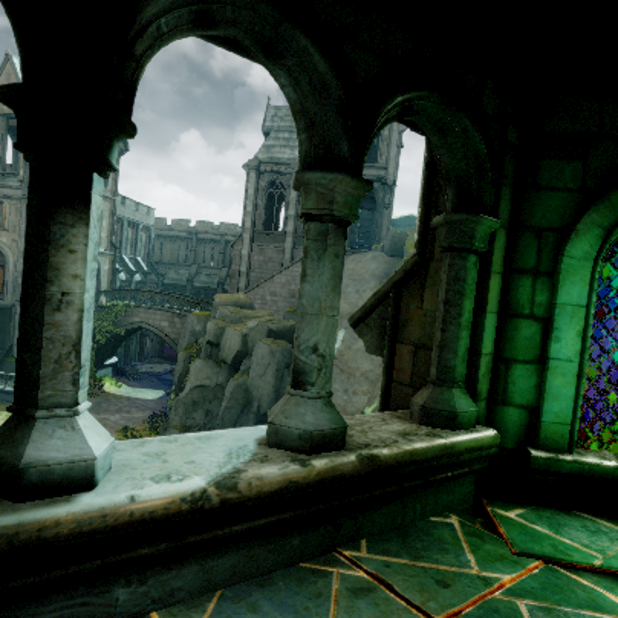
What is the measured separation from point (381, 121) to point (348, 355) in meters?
22.7

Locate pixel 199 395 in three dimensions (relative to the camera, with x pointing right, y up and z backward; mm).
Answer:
(-5859, -4613, -25897)

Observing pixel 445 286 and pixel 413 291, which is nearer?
pixel 445 286

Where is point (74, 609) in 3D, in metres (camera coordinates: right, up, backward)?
(-0.95, -1.22, -1.94)

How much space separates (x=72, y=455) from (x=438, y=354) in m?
2.56

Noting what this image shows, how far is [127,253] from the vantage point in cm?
4899

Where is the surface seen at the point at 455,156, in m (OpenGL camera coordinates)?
(1.01, 1.05, -3.43)

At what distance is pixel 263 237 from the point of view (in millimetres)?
38848

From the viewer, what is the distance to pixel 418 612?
2378mm

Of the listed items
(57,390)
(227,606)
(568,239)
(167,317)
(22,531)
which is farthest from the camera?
(167,317)

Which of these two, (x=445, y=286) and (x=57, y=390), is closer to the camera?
(x=57, y=390)

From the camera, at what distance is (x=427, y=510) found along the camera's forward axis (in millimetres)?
3394

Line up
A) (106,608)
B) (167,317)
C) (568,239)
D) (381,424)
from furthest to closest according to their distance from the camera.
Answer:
(167,317) → (568,239) → (381,424) → (106,608)

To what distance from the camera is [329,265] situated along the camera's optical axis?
2731mm

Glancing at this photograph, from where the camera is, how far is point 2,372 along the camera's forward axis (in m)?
29.5

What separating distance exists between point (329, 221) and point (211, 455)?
54.6 inches

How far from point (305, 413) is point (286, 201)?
3702cm

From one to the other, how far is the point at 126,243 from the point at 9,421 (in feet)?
164

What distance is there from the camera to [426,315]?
3966 mm

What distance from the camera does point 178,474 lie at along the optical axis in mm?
2181

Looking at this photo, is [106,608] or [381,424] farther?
[381,424]

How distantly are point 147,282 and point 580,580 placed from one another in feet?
169

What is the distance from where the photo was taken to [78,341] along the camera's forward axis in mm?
1935
